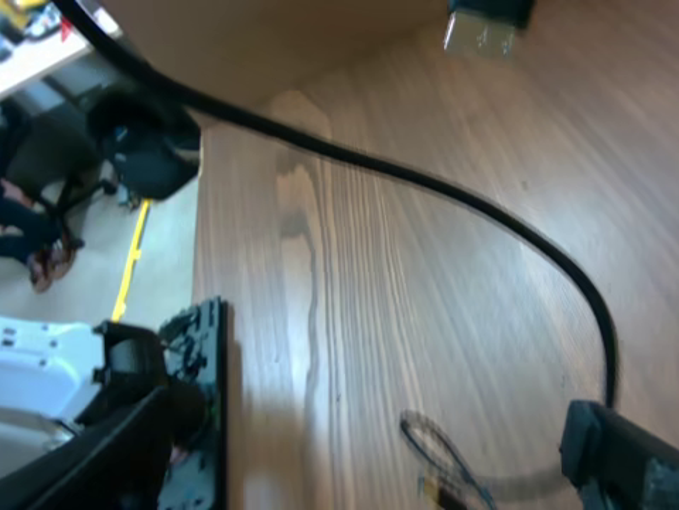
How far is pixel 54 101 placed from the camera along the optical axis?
224.3 cm

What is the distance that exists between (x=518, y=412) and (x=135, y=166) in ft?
6.917

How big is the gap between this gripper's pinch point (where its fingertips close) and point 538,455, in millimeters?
340

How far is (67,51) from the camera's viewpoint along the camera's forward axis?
177.1 cm

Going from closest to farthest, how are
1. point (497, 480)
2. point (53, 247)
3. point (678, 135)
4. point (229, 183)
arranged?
1. point (497, 480)
2. point (678, 135)
3. point (229, 183)
4. point (53, 247)

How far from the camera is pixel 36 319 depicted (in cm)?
218.8

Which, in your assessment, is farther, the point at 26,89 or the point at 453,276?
the point at 26,89

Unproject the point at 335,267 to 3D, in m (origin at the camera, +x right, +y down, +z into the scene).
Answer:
(-0.003, 0.015, 0.561)

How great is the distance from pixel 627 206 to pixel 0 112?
2.488 meters

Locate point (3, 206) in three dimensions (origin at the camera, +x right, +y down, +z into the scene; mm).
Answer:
(-1446, -212, 2084)

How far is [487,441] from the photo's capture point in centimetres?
38.8

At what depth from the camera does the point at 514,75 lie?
1.976 ft

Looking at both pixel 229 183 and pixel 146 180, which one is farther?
pixel 146 180

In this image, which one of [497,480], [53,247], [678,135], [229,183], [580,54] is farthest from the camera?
[53,247]

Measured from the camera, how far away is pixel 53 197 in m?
2.581

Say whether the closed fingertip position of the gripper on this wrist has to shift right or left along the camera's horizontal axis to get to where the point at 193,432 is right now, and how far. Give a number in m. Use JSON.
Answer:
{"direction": "left", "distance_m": 0.156}

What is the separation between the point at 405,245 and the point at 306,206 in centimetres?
17.1

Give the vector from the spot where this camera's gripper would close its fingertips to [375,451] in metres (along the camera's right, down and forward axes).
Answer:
(0.027, 0.148, 0.332)

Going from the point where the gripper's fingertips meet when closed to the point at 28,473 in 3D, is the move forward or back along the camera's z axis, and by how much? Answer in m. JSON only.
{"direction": "back", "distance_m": 0.029}

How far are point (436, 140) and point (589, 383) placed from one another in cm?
35.3

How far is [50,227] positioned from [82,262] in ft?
0.861

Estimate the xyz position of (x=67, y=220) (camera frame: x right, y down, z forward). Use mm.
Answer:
(-1436, -184, 2534)

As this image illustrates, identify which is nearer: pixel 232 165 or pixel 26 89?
pixel 232 165

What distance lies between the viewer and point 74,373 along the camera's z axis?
37.0 centimetres

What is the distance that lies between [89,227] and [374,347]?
232.7 cm

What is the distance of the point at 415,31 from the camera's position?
74.9 centimetres

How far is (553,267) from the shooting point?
443 mm
